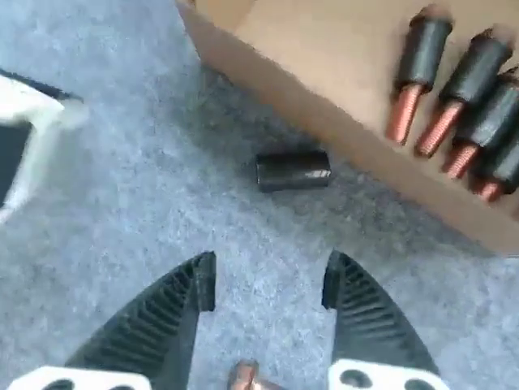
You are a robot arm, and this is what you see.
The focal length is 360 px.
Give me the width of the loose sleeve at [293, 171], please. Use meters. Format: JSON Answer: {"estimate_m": 0.020}
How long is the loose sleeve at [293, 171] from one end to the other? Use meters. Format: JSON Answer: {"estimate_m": 0.037}
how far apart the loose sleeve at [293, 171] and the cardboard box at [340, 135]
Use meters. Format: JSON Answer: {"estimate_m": 0.031}
